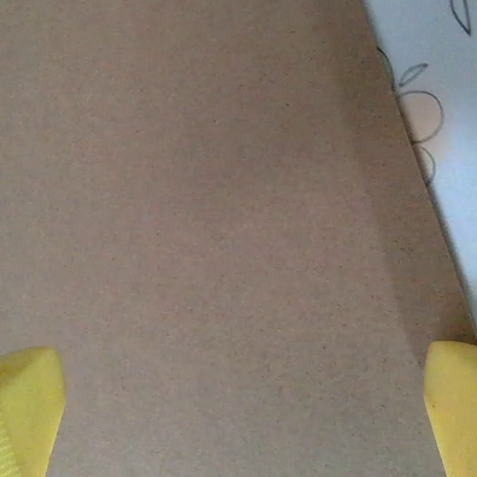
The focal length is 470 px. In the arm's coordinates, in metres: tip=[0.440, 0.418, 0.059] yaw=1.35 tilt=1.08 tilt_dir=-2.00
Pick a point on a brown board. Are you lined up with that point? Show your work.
Brown board: pixel (134, 158)
Going straight down, the gripper lands at: (358, 326)
Offset right in the picture: about -0.068 m
Offset up in the picture: about 0.031 m
Picture right, in the arm's axes = (cos(yaw), sin(yaw)) = (cos(1.35), sin(1.35)) = (0.219, 0.976)
Picture up, in the arm's axes = (-sin(yaw), cos(yaw)) = (-0.976, 0.219)
Move = offset right * picture right + offset up * picture up = -0.068 * (0.219, 0.976) + 0.031 * (-0.976, 0.219) = (-0.045, -0.060) m
New position = tip + move = (0.440, 0.418) + (-0.045, -0.060) = (0.395, 0.358) m
Distance to move = sqrt((-0.045)^2 + (-0.060)^2) = 0.075 m
Lined up (within 0.02 m)? 0.075 >= 0.02, so no
